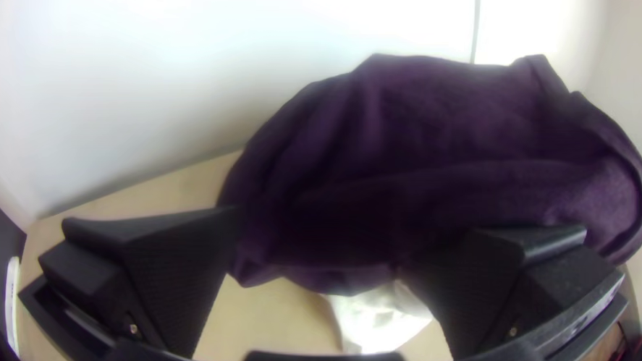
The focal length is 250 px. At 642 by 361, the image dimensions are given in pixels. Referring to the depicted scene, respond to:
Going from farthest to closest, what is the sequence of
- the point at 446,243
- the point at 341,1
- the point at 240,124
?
the point at 240,124
the point at 341,1
the point at 446,243

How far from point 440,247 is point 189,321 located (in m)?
0.088

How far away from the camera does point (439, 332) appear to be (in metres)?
0.179

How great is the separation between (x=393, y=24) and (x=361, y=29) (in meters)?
0.064

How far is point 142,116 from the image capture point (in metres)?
0.407

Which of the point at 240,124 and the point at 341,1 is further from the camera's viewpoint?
the point at 240,124

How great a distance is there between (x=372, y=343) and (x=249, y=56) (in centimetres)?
43.8

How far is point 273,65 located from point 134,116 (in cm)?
31.8

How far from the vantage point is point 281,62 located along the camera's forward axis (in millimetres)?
400

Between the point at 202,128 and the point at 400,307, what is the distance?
1.566 feet

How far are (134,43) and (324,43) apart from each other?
0.349m

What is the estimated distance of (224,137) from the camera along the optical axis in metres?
0.501

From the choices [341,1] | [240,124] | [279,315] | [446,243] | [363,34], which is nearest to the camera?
[446,243]

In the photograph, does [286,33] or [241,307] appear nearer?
[241,307]

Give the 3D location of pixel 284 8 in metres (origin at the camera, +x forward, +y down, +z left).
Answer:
(0.323, -0.271, 0.060)

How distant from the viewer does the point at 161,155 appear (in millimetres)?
495

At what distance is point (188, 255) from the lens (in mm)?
66

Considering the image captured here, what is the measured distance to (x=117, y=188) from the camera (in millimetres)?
535

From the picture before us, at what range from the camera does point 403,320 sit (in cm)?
18.0

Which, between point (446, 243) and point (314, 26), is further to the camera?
point (314, 26)

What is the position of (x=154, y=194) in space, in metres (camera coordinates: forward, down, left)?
(0.356, 0.033, 0.283)

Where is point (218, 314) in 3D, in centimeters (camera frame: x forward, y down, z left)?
(22.8, 15.0, 11.0)

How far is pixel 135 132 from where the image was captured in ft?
1.402
